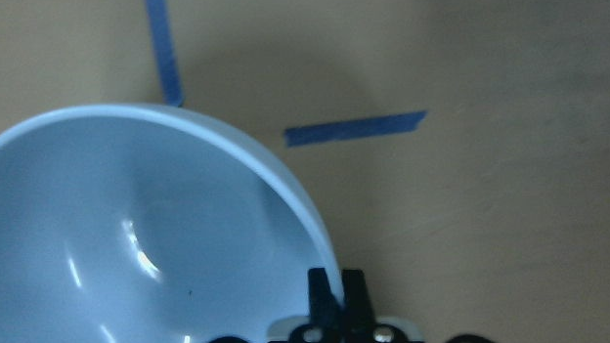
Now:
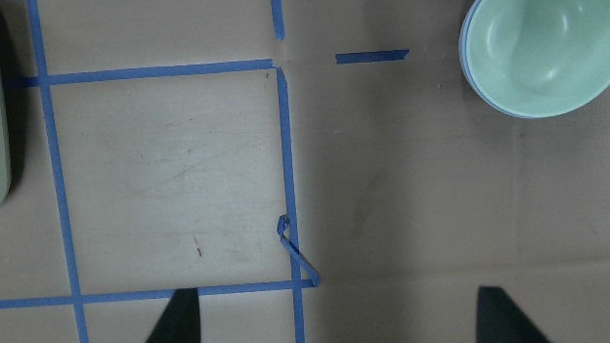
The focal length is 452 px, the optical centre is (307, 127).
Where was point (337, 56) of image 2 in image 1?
[288, 132]
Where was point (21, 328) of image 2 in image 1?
out of view
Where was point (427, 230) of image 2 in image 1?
out of view
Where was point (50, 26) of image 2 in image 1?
out of view
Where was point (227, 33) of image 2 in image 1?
[75, 100]
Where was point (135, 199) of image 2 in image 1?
out of view
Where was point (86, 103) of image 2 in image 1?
out of view
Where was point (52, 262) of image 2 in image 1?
out of view
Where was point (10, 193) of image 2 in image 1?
out of view
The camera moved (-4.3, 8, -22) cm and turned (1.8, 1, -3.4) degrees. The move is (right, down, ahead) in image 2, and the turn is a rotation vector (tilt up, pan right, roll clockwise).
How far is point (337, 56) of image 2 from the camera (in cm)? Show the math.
In image 1: (288, 132)
Lens distortion: small
Corrected for the turn = (288, 132) rotated by (-1.8, -1, 3.4) degrees = (279, 145)
Shift in y = 145 - 56 = 89 px
Pixels from centre = 145 - 127 = 18 px
Depth = (focal length * move down - pixels from centre * move ahead) / shift = (452 * 8 - 18 * (-22)) / 89 = (3616 - (-396)) / 89 = 4012 / 89 = 45.1 cm
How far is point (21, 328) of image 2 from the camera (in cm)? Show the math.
In image 1: out of view, so can't triangulate
Depth by eye ~ 49.8 cm
